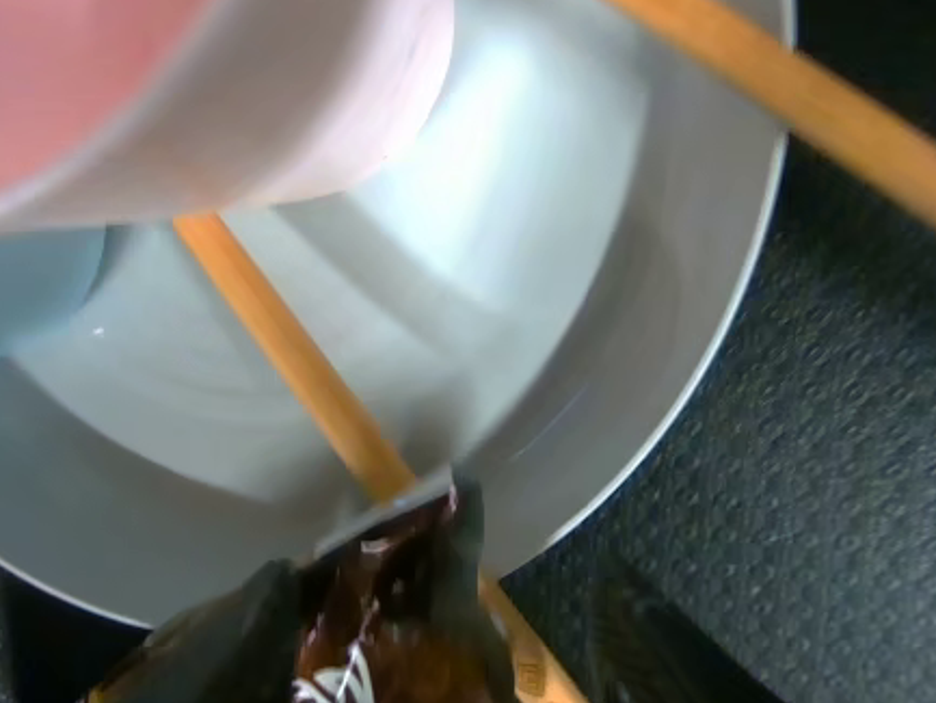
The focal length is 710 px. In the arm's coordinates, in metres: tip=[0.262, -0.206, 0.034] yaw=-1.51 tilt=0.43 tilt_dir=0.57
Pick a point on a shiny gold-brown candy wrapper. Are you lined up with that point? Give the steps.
Shiny gold-brown candy wrapper: pixel (385, 637)
Spot straight below the gripper: (450, 581)
Offset right in the image ≈ -0.008 m
Offset up in the image ≈ -0.007 m
Image right, in the arm's axes = (cos(yaw), sin(yaw)) = (cos(-1.51), sin(-1.51)) = (0.061, -0.998)
Image up, in the arm's axes = (-sin(yaw), cos(yaw)) = (0.998, 0.061)
Move = offset right × image right + offset up × image up = -0.008 × (0.061, -0.998) + (-0.007) × (0.998, 0.061) = (-0.007, 0.008) m
New position = tip + move = (0.262, -0.206) + (-0.007, 0.008) = (0.255, -0.198) m
Length of the move = √((-0.007)² + 0.008²) = 0.011 m
Lined up (within 0.02 m)? 0.011 < 0.02, so yes
